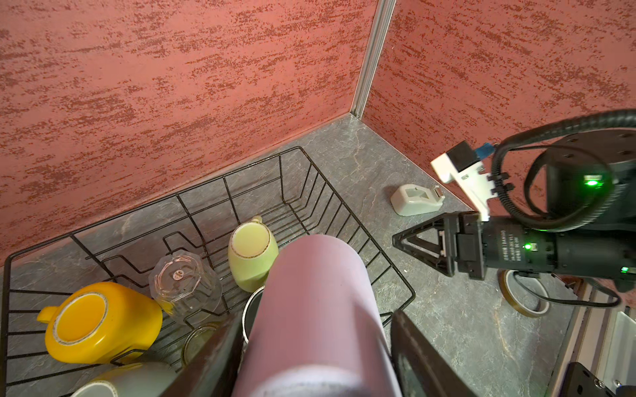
* **grip width for the white tape dispenser located at 414,199:** 2.6 inches.
* **physical length of the white tape dispenser located at 414,199:** 5.0 inches.
* **the yellow mug located at 99,323 distance to camera:** 9.8 inches.
* **more distant: the white tape dispenser located at 414,199 or the pale green mug located at 252,255:** The white tape dispenser.
